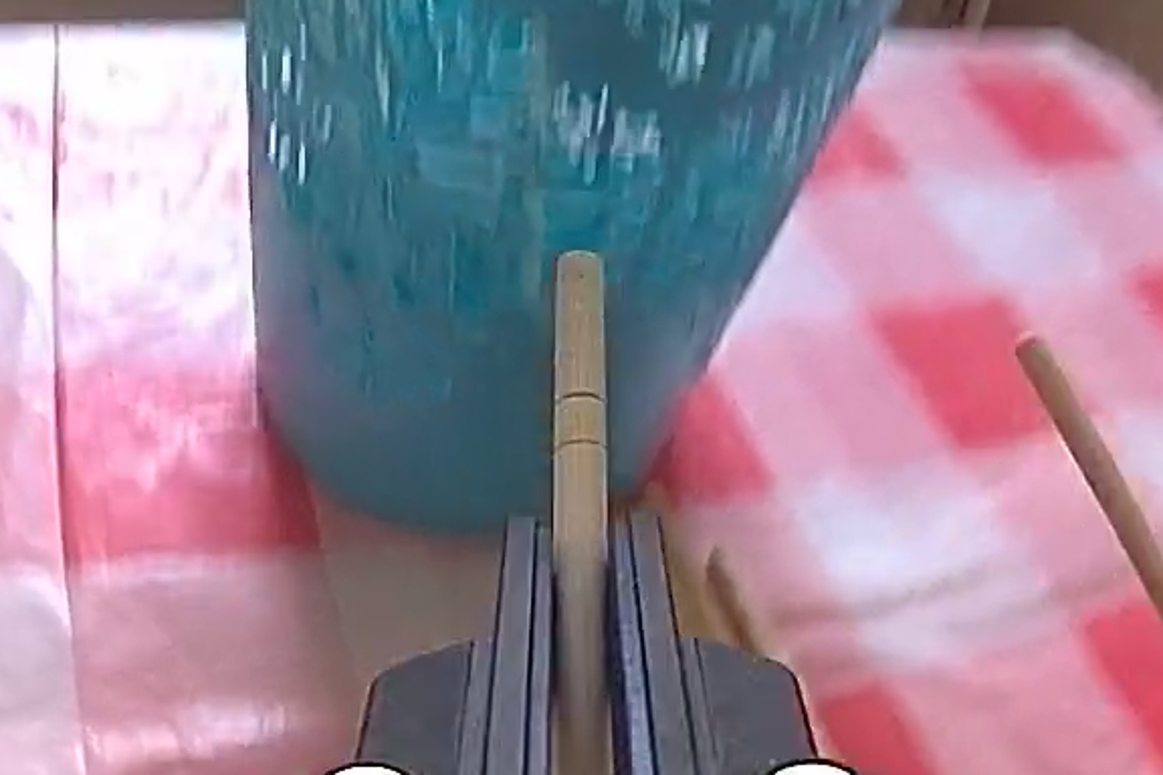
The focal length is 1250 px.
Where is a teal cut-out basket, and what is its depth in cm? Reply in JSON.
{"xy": [527, 33], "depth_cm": 17.8}
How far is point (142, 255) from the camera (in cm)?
30.9
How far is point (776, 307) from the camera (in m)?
0.346
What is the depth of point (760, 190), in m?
0.212
